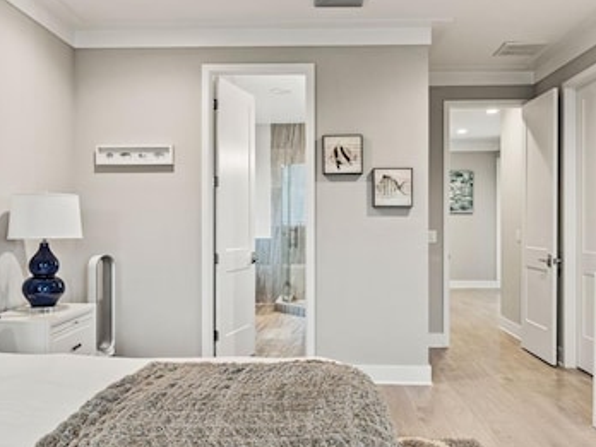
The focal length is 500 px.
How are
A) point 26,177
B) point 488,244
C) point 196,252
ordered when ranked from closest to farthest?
point 26,177 < point 196,252 < point 488,244

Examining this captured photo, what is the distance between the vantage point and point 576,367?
4.07 m

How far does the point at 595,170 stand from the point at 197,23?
321 centimetres

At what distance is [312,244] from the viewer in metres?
3.74

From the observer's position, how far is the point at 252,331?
4.44 metres

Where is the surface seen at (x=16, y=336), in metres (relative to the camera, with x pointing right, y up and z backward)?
(-1.44, -0.58, -2.59)

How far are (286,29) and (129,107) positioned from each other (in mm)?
1312

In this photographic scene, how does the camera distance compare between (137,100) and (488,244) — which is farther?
(488,244)

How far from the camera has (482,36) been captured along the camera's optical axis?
4.01m

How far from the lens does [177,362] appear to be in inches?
83.5

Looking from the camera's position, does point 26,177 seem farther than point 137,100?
No

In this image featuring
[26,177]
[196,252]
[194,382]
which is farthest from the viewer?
[196,252]

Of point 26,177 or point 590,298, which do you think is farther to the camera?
point 590,298

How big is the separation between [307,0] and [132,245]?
2139mm

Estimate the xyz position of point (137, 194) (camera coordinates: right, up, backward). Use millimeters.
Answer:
(-1207, 214, -3845)

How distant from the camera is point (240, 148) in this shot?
4332mm

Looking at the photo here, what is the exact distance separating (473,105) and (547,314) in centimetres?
211

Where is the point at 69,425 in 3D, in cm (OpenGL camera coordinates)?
(-62, -55, -135)

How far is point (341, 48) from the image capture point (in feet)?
12.4

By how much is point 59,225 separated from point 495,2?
3068 mm

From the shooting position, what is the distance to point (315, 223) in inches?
148

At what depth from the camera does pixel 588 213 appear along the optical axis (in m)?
3.97

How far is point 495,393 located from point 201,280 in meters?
2.29
